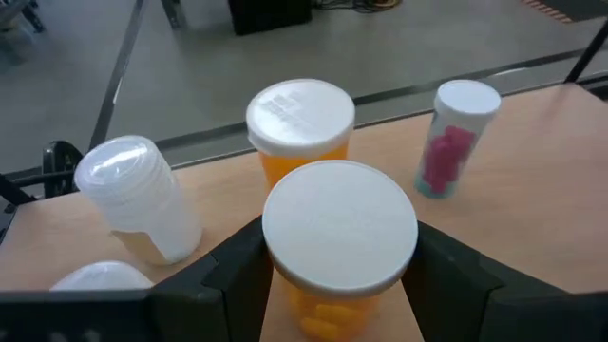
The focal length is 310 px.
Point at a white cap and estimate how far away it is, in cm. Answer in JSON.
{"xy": [340, 237], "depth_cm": 8.6}
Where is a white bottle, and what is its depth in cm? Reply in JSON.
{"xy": [132, 195], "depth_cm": 12.0}
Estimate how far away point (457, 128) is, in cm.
13.5
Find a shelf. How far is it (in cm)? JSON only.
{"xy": [532, 209], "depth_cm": 16.7}
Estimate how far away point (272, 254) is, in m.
0.084
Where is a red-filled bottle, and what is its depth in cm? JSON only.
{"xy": [453, 142], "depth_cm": 14.2}
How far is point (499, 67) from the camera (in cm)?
178.6
